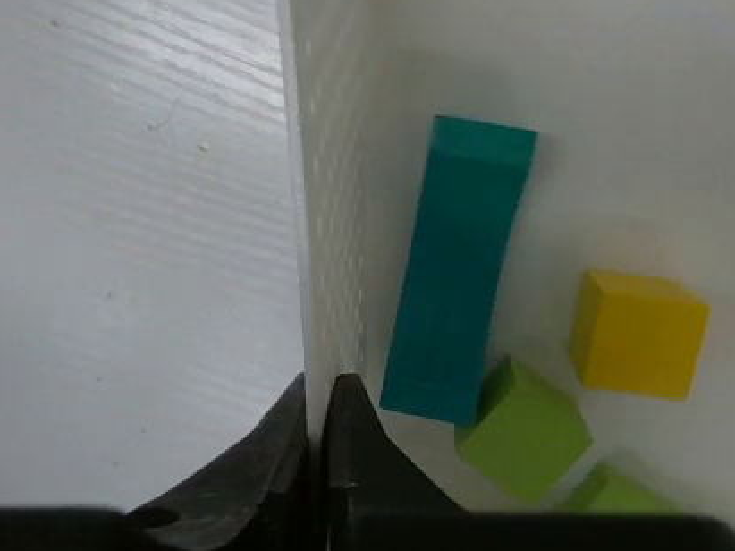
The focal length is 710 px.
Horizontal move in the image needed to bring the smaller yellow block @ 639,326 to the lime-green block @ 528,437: left.
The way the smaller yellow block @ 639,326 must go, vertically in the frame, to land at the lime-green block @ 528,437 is down.
